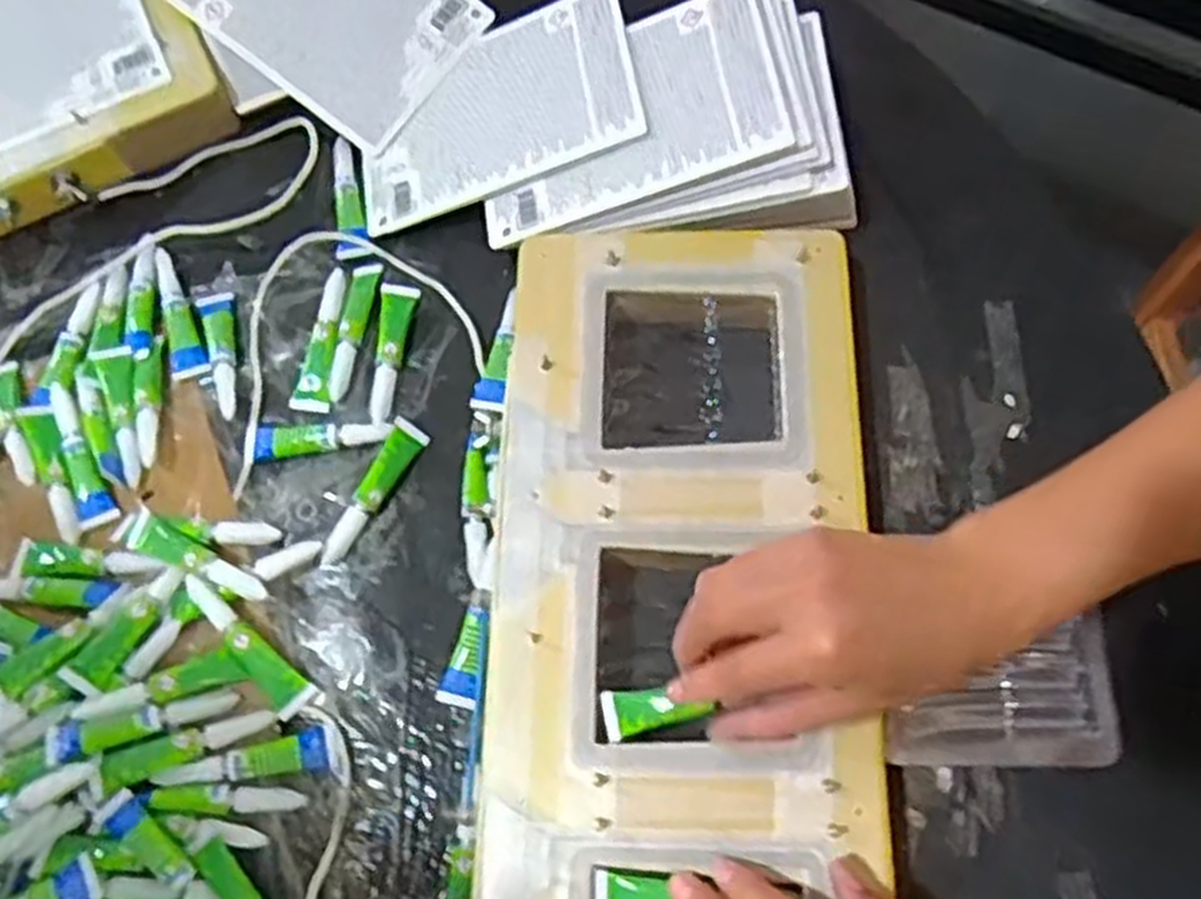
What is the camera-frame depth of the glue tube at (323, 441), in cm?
51.8
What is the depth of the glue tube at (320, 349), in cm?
54.2
